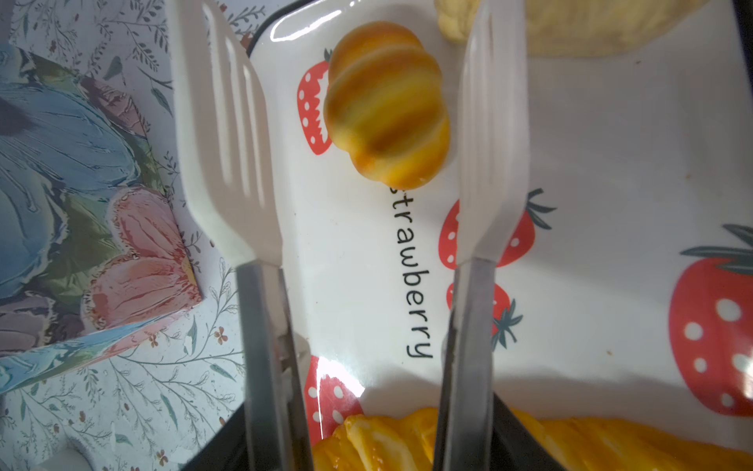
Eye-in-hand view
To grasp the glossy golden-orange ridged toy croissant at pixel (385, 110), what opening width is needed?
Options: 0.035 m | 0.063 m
0.063 m
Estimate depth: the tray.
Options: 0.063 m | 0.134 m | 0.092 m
0.134 m
